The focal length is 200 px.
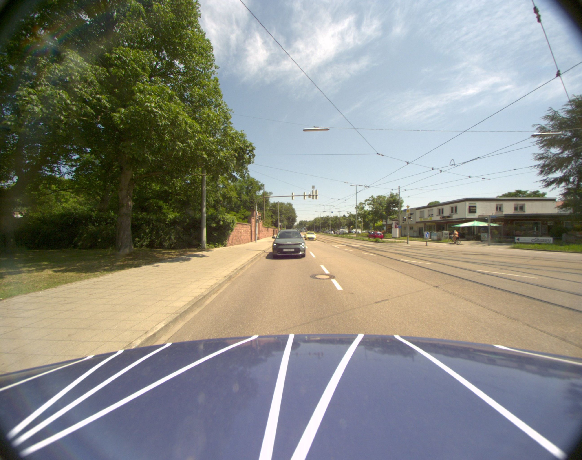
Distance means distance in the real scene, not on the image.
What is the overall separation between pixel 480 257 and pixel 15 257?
82.6 ft

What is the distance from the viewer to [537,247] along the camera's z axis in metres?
19.0

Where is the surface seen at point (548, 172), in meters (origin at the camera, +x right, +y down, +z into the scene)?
(32.65, -7.57, 26.06)

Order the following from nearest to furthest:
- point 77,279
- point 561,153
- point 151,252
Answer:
point 77,279 < point 151,252 < point 561,153

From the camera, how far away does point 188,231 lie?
1494cm

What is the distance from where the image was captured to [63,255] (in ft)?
36.6

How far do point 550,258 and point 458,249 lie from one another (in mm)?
6159

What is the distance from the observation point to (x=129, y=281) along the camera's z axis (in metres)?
5.97

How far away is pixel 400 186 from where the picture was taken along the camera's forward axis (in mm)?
41828

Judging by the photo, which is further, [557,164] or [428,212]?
[428,212]

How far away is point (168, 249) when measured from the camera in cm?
1382

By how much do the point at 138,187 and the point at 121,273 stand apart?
724cm

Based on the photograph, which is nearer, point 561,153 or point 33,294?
point 33,294

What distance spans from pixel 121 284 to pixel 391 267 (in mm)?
9559

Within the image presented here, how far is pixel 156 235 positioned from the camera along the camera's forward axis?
15.1m

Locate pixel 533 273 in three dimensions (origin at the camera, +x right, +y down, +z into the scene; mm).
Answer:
(9122, 1563, 7717)

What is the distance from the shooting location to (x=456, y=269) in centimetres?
867

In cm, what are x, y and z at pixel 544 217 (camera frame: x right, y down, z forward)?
(3538, -212, 2862)

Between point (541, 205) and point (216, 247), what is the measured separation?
50.0 metres

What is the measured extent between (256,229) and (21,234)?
17125mm

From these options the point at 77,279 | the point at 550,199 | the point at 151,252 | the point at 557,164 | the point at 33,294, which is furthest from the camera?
the point at 550,199

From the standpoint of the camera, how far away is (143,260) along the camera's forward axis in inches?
385

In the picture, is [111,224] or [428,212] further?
[428,212]
